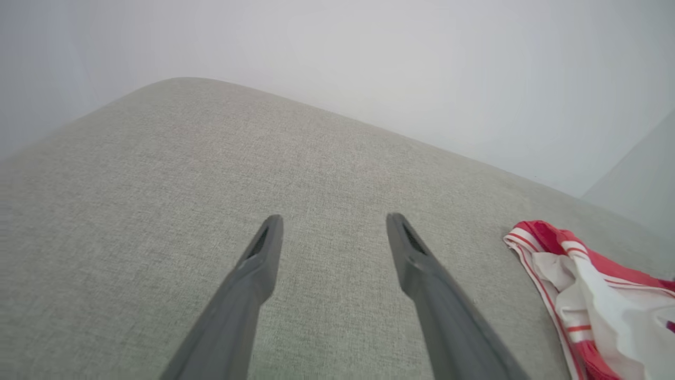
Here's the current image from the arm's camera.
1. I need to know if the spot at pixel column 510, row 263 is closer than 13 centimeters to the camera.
nope
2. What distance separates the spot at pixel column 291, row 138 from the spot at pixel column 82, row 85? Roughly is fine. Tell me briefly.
I get 70 centimeters.
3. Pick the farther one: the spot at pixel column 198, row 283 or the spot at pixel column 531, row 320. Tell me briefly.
The spot at pixel column 531, row 320 is the more distant one.
